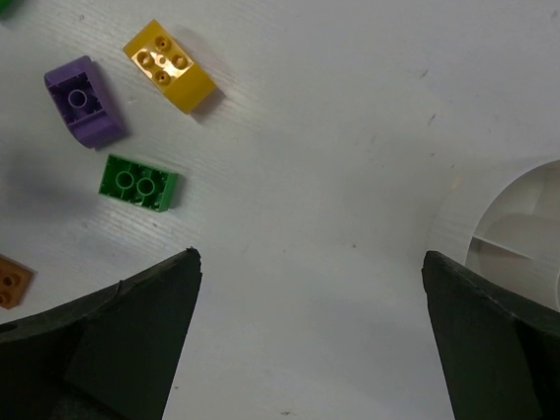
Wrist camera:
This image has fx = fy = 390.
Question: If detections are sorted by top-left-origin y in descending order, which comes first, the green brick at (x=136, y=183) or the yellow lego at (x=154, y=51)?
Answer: The green brick

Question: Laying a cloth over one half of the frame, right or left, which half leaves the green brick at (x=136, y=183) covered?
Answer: Left

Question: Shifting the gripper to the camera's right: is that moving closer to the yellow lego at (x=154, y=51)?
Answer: No

